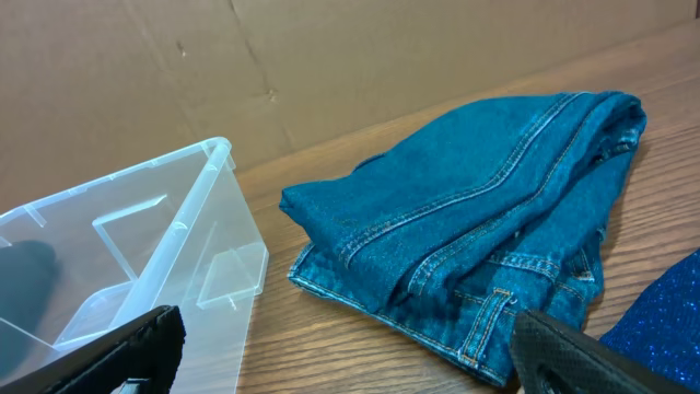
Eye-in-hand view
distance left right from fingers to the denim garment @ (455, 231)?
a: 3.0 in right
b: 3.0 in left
a
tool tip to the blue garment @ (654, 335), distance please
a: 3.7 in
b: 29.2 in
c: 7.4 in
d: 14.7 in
c
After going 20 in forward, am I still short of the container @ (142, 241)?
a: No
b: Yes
a
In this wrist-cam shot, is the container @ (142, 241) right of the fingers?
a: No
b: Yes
a
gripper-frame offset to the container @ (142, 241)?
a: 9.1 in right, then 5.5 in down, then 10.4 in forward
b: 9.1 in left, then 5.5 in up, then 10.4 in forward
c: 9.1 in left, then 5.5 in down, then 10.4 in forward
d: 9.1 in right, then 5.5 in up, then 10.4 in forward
c
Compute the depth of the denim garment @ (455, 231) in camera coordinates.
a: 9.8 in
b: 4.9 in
a
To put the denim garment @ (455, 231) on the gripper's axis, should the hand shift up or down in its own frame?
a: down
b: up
a
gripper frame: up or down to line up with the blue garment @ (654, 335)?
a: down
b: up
a
